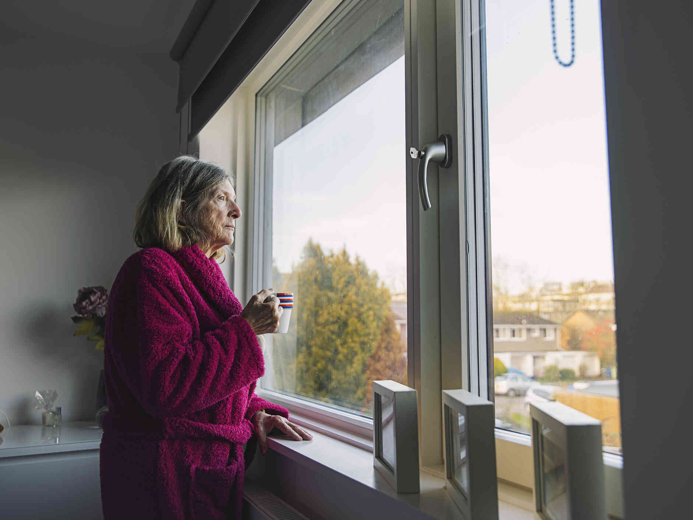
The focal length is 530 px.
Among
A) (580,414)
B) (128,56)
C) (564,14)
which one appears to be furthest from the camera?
(128,56)

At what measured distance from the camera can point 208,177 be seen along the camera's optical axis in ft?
4.38

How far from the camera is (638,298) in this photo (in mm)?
496

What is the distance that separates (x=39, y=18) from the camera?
6.93 feet

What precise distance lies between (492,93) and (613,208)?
1.72 ft

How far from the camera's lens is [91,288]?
2124 millimetres

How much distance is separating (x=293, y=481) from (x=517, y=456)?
60cm

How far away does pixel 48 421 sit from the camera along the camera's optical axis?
205 cm

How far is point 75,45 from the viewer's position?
2317 mm

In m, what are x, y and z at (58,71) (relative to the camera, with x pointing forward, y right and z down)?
(2.29, -1.23, -0.81)

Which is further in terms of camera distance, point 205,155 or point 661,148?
point 205,155

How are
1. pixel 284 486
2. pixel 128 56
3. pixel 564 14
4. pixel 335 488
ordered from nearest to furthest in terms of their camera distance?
pixel 564 14 → pixel 335 488 → pixel 284 486 → pixel 128 56

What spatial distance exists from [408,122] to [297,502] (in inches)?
35.1

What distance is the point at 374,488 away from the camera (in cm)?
88

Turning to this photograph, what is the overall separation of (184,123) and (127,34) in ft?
1.38

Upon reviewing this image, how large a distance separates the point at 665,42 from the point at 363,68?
3.34ft

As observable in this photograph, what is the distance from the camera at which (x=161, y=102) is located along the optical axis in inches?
96.6

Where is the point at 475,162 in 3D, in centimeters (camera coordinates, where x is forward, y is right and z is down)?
(101, 24, -18)

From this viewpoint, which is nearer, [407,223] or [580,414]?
[580,414]

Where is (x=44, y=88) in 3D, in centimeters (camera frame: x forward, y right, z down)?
(226, -128, -72)

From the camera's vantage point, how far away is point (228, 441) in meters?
1.22

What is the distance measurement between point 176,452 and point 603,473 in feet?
2.96

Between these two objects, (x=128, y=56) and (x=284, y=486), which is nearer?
(x=284, y=486)
